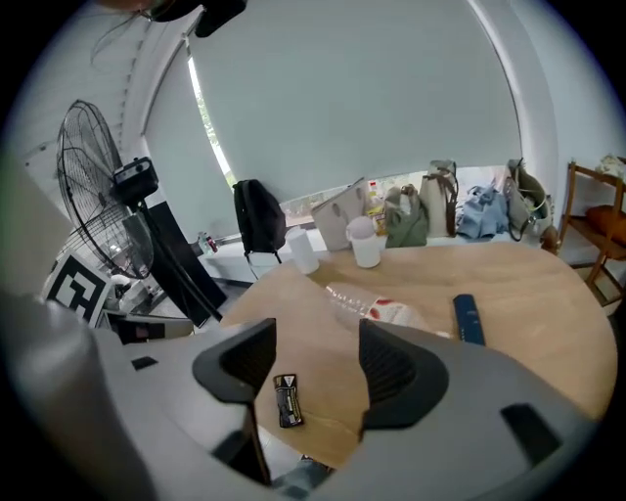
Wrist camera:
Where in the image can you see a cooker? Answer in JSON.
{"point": null}
